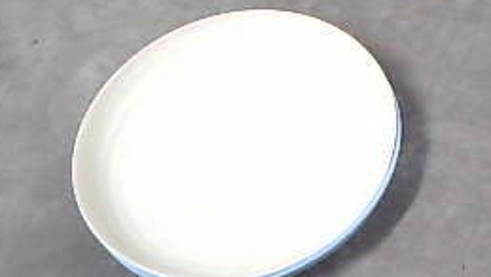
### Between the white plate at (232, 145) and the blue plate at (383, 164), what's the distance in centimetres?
10.6

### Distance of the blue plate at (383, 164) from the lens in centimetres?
50.2

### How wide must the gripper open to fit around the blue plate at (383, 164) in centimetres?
20.1

